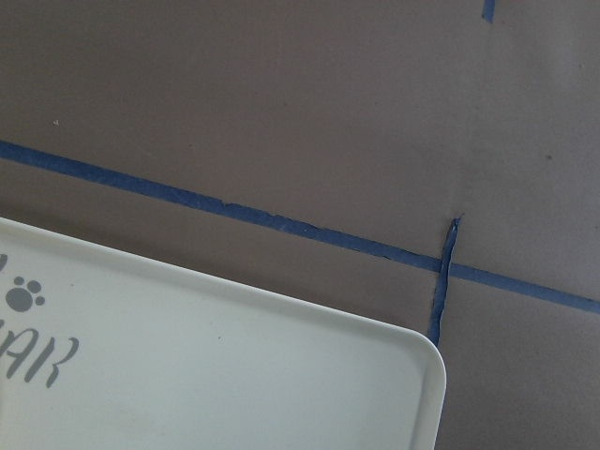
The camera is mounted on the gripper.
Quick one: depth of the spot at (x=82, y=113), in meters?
0.266
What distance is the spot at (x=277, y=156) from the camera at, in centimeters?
29.6
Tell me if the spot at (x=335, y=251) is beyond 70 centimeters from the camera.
nope
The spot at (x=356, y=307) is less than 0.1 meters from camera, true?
nope
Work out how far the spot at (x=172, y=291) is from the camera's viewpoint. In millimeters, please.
267
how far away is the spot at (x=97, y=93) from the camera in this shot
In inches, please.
10.6
